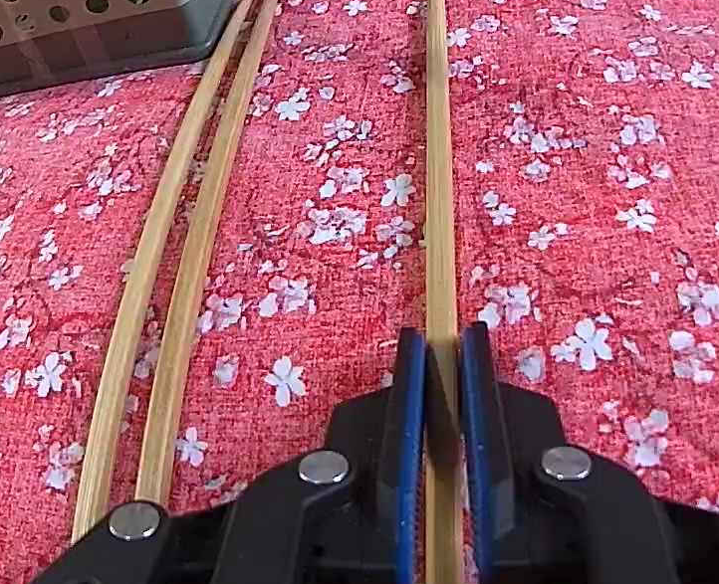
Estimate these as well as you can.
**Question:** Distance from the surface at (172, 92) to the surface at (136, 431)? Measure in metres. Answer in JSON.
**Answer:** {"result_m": 0.122}

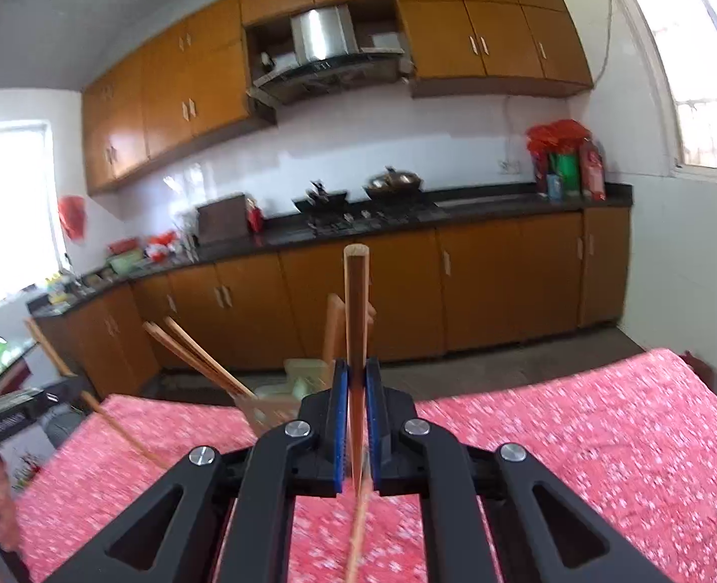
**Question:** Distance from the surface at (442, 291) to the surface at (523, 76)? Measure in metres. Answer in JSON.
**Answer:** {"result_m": 1.290}

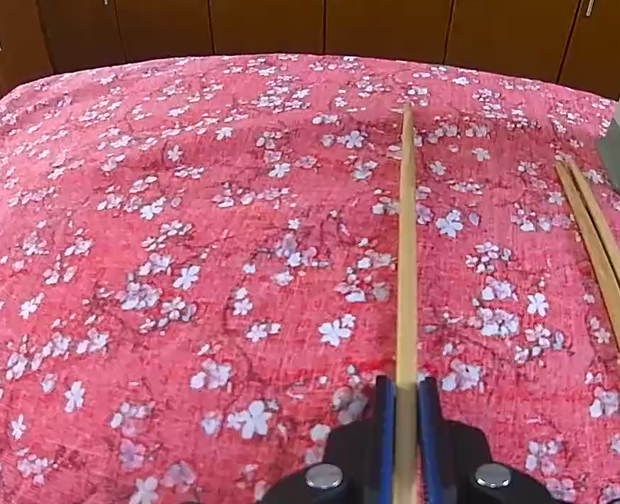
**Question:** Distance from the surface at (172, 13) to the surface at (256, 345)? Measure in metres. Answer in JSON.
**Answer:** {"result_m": 1.483}

